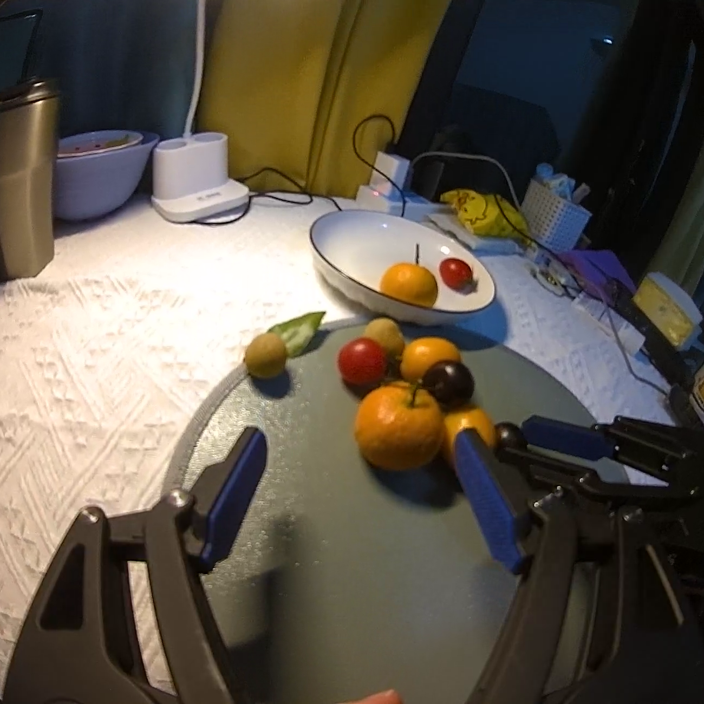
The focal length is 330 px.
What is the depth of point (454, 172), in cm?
42.3
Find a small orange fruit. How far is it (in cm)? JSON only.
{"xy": [397, 421], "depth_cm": 14.1}
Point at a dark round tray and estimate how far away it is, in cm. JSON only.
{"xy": [358, 580], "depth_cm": 11.4}
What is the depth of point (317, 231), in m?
0.280
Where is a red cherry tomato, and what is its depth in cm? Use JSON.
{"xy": [361, 363], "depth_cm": 18.0}
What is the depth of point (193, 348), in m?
0.181
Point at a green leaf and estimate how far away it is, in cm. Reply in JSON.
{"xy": [298, 331], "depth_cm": 20.5}
